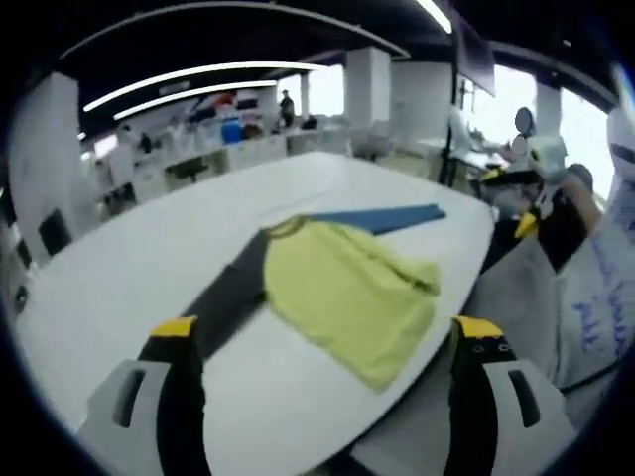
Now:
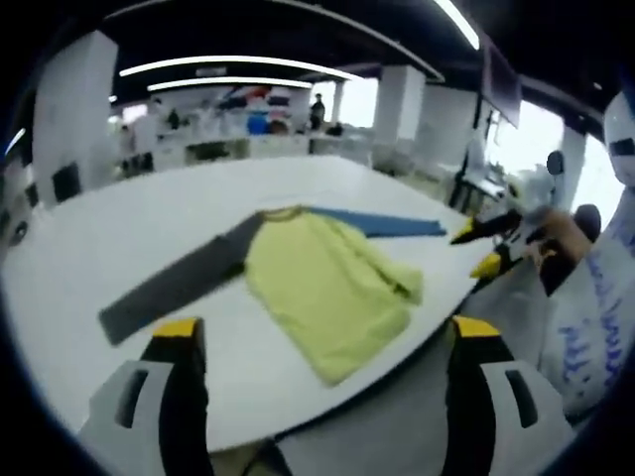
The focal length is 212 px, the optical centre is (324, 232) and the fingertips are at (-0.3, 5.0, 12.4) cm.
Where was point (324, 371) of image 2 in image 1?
[373, 379]
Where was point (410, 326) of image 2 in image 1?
[435, 317]
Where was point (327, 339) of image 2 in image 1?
[367, 348]
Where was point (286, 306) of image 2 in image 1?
[318, 326]
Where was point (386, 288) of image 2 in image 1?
[405, 285]
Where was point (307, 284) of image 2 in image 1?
[331, 298]
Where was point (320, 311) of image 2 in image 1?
[352, 323]
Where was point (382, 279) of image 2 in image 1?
[400, 277]
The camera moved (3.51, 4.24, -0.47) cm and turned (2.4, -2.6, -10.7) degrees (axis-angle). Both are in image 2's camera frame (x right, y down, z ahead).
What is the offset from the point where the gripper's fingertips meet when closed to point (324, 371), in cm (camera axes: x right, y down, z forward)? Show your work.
Match in image 1: (373, 379)
Lens distortion: too large to triangulate
Estimated depth ≈ 22.0 cm
Right of the camera ≈ -0.1 cm
Down from the camera ≈ 17.1 cm
From the fingertips = (right, down, depth) - fingertips = (-0.1, 17.1, 22.0) - (-0.3, 5.0, 12.4) = (0.2, 12.1, 9.6) cm
Between the fingers? no
